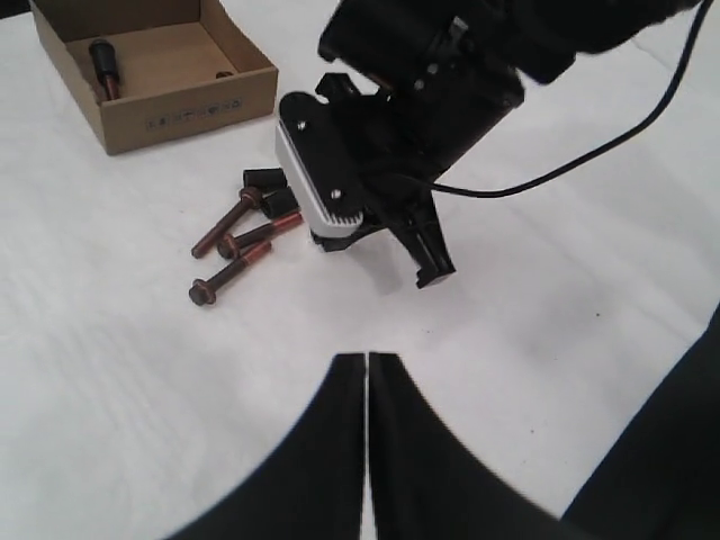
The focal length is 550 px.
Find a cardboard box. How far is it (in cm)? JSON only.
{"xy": [181, 110], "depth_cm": 43.1}
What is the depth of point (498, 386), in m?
0.394
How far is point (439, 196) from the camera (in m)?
0.488
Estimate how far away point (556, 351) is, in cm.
42.3
